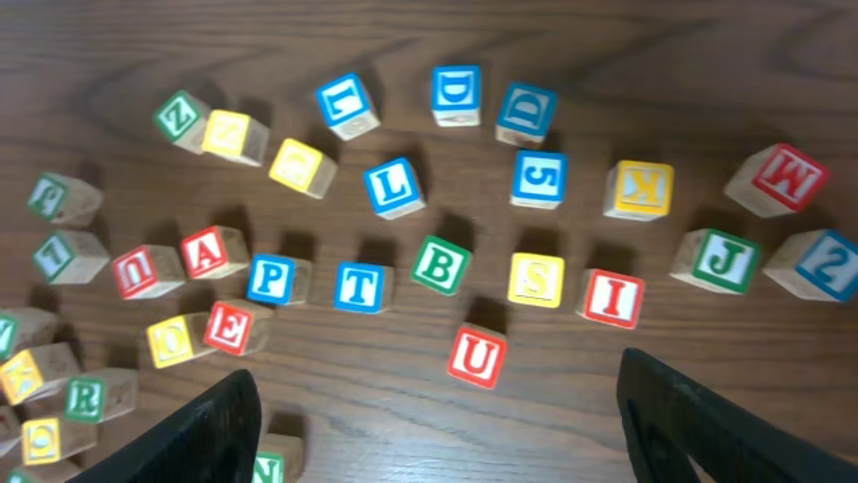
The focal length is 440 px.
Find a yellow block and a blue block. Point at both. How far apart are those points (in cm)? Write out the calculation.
Yellow block: pixel (538, 269), depth ≈ 26.2 cm
Blue block: pixel (358, 290), depth ≈ 28.0 cm
Difference across the image ≈ 11.2 cm
Depth difference = 28.0 - 26.2 = 1.8 cm
Distance = sqrt(difference across the image^2 + depth difference^2) = sqrt(11.2^2 + 1.8^2) = 11.3 cm
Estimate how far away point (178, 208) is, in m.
0.340
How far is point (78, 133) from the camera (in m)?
0.363
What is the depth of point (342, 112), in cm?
29.3
